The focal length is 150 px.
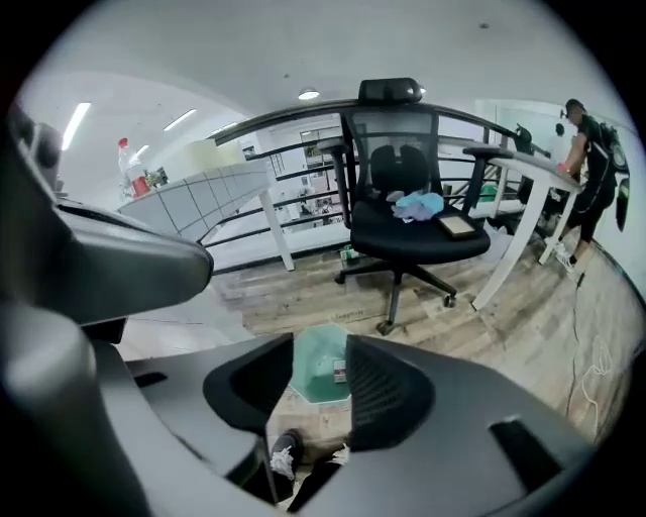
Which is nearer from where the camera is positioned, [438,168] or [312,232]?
[438,168]

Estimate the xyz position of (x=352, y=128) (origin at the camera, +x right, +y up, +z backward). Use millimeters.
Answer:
(164, 692, -667)

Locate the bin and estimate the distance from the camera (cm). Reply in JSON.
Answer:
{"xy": [316, 390], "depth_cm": 46.9}

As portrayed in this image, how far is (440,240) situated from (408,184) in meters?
0.445

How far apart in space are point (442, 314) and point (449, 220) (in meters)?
0.467

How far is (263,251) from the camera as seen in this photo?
1.154 meters

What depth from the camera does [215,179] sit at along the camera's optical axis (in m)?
0.281

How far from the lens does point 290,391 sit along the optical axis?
49.4cm

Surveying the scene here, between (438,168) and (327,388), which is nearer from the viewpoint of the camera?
(327,388)

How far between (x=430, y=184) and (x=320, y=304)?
858mm

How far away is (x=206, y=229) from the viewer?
0.245m

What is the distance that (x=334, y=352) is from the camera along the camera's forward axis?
0.537 meters

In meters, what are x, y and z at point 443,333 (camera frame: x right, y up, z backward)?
(0.544, -0.344, -0.533)

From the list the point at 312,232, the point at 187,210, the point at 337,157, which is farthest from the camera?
the point at 312,232

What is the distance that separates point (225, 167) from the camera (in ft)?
1.071

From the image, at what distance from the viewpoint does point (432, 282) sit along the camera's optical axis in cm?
64.7

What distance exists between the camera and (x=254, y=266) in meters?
1.158

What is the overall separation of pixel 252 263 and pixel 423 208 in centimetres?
114.2
